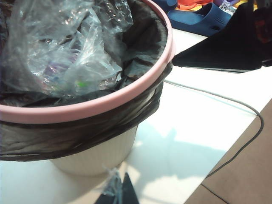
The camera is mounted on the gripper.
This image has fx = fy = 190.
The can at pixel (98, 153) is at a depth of 28 cm.
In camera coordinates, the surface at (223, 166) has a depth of 121 cm.
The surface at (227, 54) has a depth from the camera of 19 cm.
